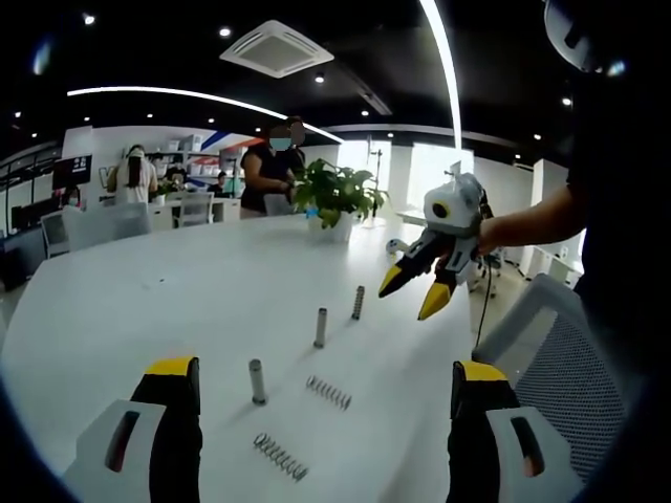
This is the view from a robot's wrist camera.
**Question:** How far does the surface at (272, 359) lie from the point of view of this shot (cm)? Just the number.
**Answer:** 25.1

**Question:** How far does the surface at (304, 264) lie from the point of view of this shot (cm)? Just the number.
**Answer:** 60.3

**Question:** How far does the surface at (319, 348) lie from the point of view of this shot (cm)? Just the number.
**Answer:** 28.3

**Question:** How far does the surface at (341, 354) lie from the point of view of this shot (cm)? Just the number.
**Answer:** 27.6

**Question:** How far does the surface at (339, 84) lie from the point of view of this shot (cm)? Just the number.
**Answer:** 307.2

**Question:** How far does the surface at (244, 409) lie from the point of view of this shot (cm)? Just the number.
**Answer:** 17.3

